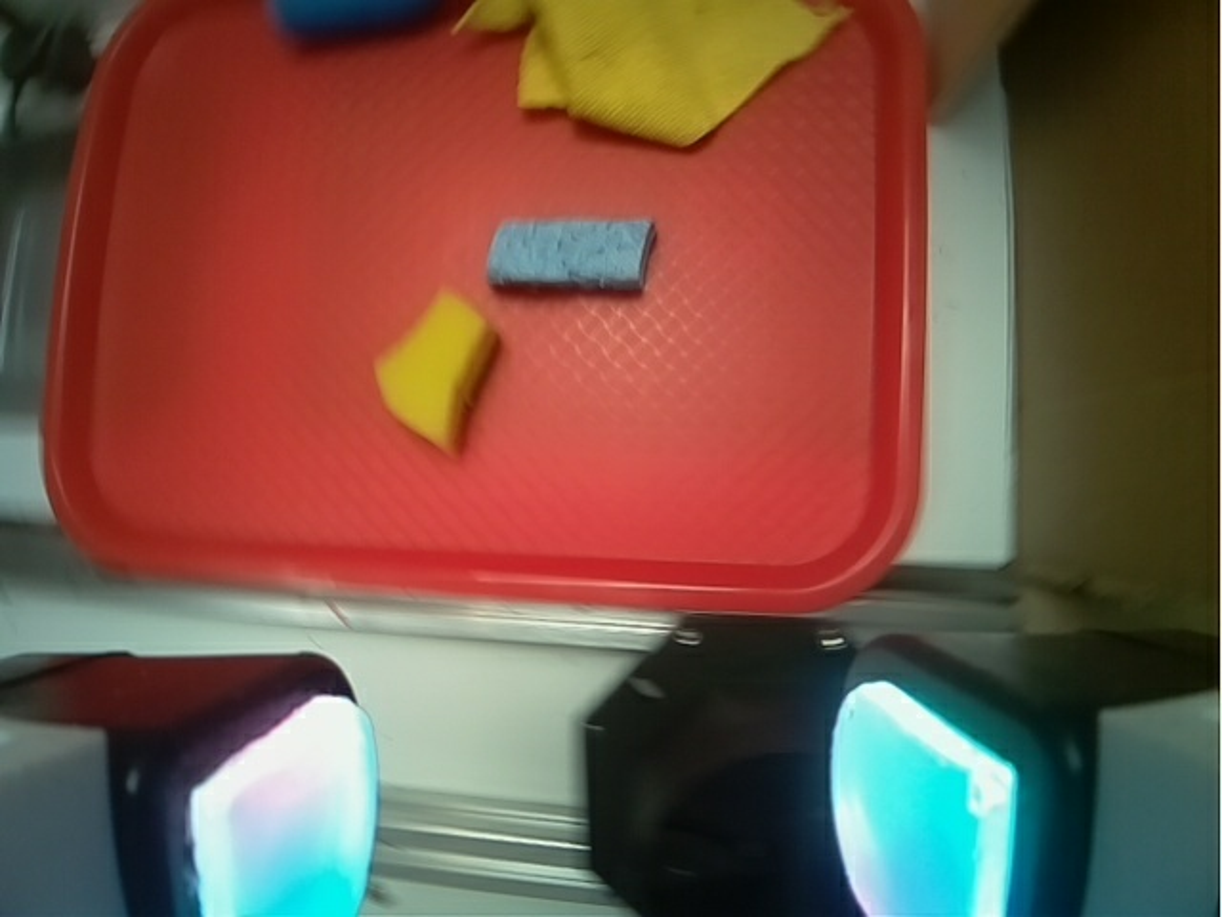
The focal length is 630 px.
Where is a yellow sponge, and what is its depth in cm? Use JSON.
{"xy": [442, 369], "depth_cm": 27.7}
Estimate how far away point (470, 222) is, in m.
0.291
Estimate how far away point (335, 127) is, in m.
0.300
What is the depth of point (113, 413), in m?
0.307
